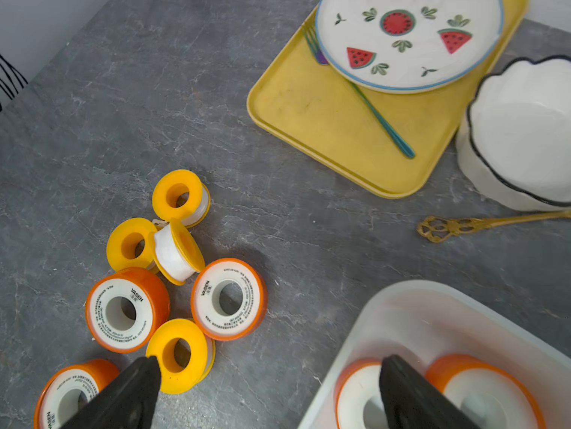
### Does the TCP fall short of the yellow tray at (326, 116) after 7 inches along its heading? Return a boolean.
true

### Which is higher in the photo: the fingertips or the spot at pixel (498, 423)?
the fingertips

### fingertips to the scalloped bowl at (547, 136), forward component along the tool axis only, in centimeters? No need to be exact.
roughly 20 centimeters

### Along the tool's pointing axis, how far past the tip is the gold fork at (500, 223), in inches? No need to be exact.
roughly 6 inches

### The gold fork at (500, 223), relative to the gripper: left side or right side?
right

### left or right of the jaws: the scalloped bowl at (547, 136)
right

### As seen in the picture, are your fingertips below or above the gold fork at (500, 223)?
below

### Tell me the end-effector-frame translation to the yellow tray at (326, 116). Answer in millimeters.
right 65 millimeters; up 61 millimeters; forward 259 millimeters

